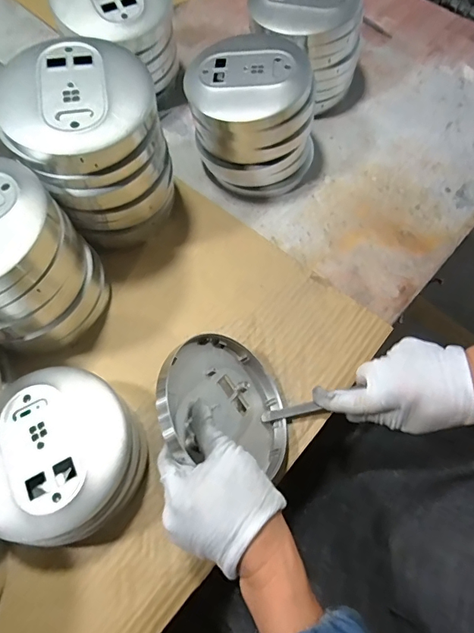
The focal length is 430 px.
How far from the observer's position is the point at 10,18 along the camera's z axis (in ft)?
2.24

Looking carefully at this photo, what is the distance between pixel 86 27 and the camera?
46.3 cm

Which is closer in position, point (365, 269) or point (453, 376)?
point (453, 376)

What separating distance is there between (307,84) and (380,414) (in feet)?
1.15

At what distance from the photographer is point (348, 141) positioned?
0.56m

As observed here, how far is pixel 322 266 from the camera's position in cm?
48.9

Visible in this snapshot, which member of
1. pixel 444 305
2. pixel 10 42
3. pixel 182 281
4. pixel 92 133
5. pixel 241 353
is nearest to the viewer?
pixel 92 133

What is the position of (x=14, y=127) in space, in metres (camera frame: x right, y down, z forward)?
(-0.182, -0.156, 0.351)

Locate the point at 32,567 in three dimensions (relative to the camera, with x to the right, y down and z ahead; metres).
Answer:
(-0.176, 0.216, 0.385)

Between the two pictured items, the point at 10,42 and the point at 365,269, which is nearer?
the point at 365,269

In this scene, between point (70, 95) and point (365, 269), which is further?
point (365, 269)

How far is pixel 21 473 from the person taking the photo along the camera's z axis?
0.35 metres

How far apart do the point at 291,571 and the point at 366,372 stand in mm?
183

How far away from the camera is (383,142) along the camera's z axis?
1.804ft

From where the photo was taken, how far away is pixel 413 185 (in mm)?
526

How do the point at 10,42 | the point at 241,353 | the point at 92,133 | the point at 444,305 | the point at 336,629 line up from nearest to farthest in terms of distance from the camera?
the point at 336,629 < the point at 92,133 < the point at 241,353 < the point at 10,42 < the point at 444,305

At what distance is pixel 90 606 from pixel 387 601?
0.26 meters

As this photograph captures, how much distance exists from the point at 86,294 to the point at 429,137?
480 mm

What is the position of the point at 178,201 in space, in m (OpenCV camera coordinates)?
(-0.072, -0.142, 0.525)

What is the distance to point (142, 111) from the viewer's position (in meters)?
0.37

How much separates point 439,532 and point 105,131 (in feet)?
1.46

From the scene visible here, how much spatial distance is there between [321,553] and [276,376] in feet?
0.57

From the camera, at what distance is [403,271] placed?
482 millimetres
